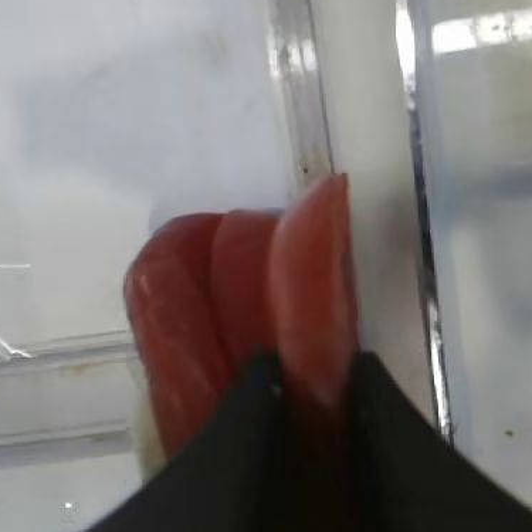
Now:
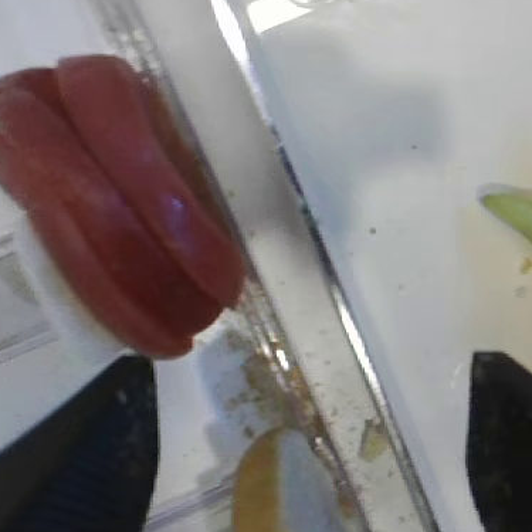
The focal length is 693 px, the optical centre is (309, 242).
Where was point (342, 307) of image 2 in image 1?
hidden
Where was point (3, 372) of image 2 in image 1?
[108, 462]
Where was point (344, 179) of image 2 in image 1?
[494, 372]
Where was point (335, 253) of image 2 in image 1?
[463, 443]
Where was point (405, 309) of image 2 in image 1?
hidden
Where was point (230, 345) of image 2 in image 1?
hidden
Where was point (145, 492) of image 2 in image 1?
on the gripper
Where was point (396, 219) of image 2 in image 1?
out of view
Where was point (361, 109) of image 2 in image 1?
out of view
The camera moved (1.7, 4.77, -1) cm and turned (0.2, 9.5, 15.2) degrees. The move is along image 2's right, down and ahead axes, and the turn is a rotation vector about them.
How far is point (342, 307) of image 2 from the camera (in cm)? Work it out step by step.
Same point in image 1: hidden, so can't triangulate
Depth ~ 22.7 cm
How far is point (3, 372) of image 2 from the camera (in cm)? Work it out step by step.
Same point in image 1: (108, 462)
Lens distortion: small
Corrected for the turn = (108, 462) rotated by (-0.2, -9.5, -15.2) degrees = (48, 541)
Parallax in y = 541 - 372 = 169 px
Pixels from centre = 541 - 242 = 299 px
Depth = (focal length * move down - pixels from centre * move ahead) / parallax = (693 * 4.77 - 299 * (-1)) / 169 = (3305.61 - (-299)) / 169 = 3604.61 / 169 = 21.3 cm
